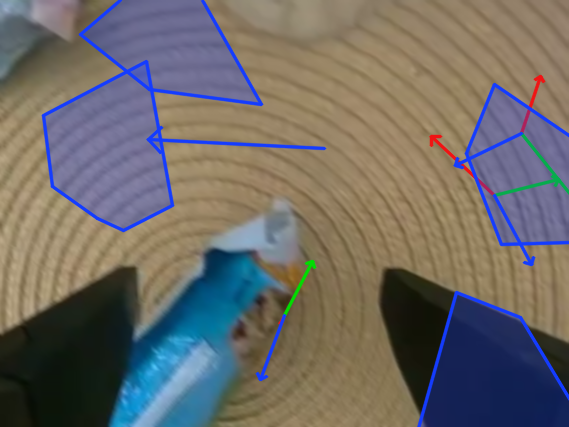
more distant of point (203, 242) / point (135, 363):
point (203, 242)
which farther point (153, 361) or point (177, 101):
point (177, 101)
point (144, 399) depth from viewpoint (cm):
10.4
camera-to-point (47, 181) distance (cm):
12.7
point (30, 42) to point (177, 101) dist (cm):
4.1
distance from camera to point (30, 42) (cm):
10.9
